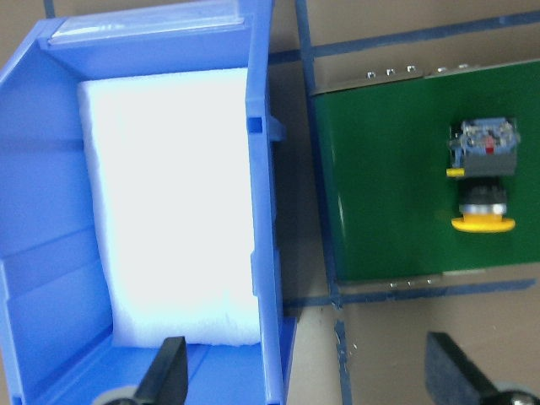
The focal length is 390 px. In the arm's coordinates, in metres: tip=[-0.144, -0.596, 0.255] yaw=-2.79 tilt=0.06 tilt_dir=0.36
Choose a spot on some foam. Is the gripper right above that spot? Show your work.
Foam: at (165, 135)
Spot straight below the gripper: (300, 233)
Error right in the image ~ -0.125 m
Error up in the image ~ 0.099 m
Image right, in the arm's axes = (cos(yaw), sin(yaw)) = (cos(-2.79), sin(-2.79)) = (-0.939, -0.344)
Image up, in the arm's axes = (-sin(yaw), cos(yaw)) = (0.344, -0.939)
Move = error right * image right + error up * image up = -0.125 * (-0.939, -0.344) + 0.099 * (0.344, -0.939) = (0.151, -0.050) m
Goal = tip + move = (-0.144, -0.596) + (0.151, -0.050) = (0.007, -0.646) m
Distance to move = sqrt(0.151**2 + (-0.050)**2) = 0.159 m
Lined up (within 0.02 m)? 0.159 >= 0.02, so no
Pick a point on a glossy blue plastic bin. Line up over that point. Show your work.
Glossy blue plastic bin: at (62, 360)
Spot straight below the gripper: (300, 233)
Error right in the image ~ -0.206 m
Error up in the image ~ -0.094 m
Image right, in the arm's axes = (cos(yaw), sin(yaw)) = (cos(-2.79), sin(-2.79)) = (-0.939, -0.344)
Image up, in the arm's axes = (-sin(yaw), cos(yaw)) = (0.344, -0.939)
Move = error right * image right + error up * image up = -0.206 * (-0.939, -0.344) + (-0.094) * (0.344, -0.939) = (0.161, 0.159) m
Goal = tip + move = (-0.144, -0.596) + (0.161, 0.159) = (0.017, -0.437) m
Distance to move = sqrt(0.161**2 + 0.159**2) = 0.226 m
Lined up already (within 0.02 m)? 0.226 >= 0.02, so no
